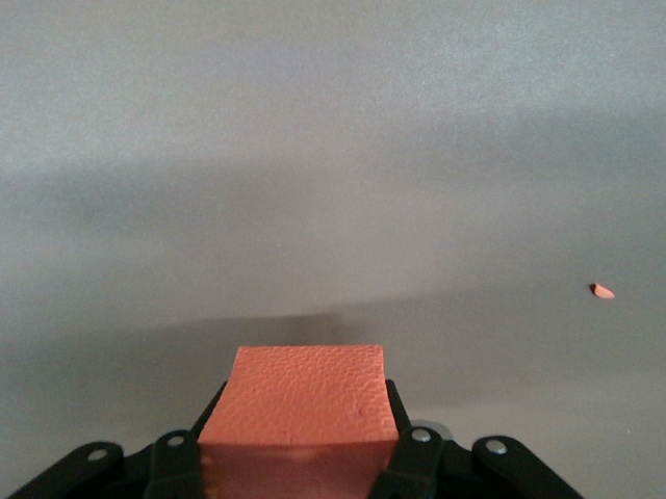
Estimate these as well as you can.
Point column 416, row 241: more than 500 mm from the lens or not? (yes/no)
No
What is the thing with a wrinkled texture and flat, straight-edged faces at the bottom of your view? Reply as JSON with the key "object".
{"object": "orange block"}
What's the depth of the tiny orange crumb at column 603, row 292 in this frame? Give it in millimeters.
About 218 mm
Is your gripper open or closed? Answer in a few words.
Partly open, around a block
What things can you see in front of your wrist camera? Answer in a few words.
Orange block, small orange piece, black gripper, grey surface
